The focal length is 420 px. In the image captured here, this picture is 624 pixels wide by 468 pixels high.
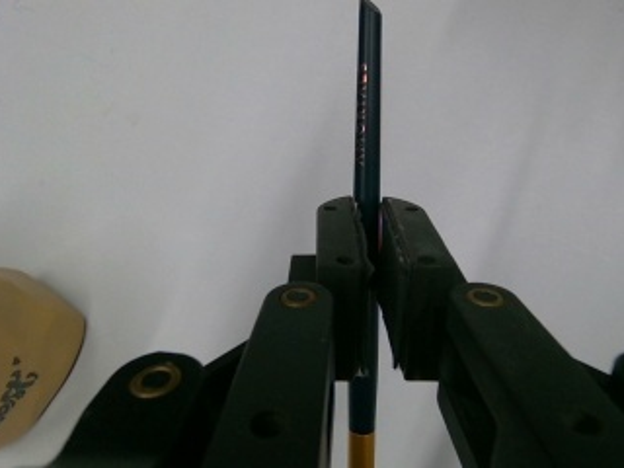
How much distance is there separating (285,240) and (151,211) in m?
0.076

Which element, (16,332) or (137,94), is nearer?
(16,332)

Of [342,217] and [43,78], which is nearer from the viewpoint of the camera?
[342,217]

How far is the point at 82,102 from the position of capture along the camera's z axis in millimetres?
254

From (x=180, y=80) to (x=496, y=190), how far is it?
0.181m

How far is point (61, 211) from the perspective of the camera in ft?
0.781

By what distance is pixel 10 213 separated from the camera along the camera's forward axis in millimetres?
245

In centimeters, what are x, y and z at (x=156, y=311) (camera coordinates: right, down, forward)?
(-7.6, 3.8, 21.2)

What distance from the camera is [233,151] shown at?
0.226 metres

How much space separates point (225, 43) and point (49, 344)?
0.179 meters

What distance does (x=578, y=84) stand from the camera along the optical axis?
7.73 inches

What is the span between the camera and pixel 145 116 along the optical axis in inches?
9.56

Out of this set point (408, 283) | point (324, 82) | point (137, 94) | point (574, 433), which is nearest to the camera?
point (574, 433)

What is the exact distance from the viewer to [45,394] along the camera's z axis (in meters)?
0.200

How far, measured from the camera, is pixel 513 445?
0.168 ft

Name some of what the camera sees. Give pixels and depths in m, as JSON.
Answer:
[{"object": "dark pencil", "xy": [367, 147], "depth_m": 0.099}]

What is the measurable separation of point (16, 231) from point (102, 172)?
0.187 ft

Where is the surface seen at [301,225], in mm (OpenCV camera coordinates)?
(-5, -4, 208)
